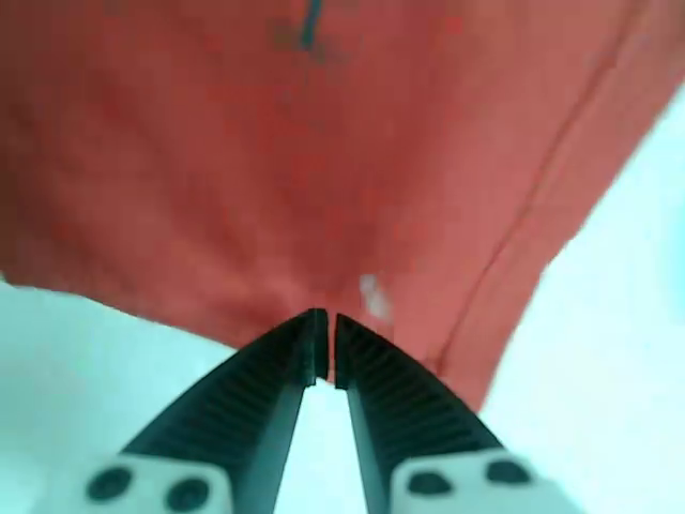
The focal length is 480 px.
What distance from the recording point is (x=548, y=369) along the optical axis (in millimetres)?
174

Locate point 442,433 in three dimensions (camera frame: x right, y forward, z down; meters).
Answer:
(0.016, 0.088, 0.032)

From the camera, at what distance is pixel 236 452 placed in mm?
83

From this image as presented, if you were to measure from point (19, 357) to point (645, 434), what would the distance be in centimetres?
23.4

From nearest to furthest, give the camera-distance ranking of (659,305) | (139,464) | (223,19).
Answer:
(139,464)
(223,19)
(659,305)

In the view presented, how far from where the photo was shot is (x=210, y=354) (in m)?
0.174

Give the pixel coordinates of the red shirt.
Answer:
(322, 161)

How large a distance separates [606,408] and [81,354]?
193 millimetres

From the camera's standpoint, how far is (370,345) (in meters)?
0.116

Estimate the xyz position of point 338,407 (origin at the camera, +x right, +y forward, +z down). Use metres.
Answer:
(-0.005, 0.180, 0.056)

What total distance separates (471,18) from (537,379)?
0.123 m

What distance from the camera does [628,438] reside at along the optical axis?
7.23 inches

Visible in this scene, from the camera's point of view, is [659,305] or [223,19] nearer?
[223,19]

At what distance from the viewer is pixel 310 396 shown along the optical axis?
0.180 meters

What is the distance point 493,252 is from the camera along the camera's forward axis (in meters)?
0.153

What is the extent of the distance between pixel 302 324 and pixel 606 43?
0.111 meters

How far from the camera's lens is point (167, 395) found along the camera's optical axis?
0.595 feet

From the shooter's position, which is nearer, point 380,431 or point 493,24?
point 380,431
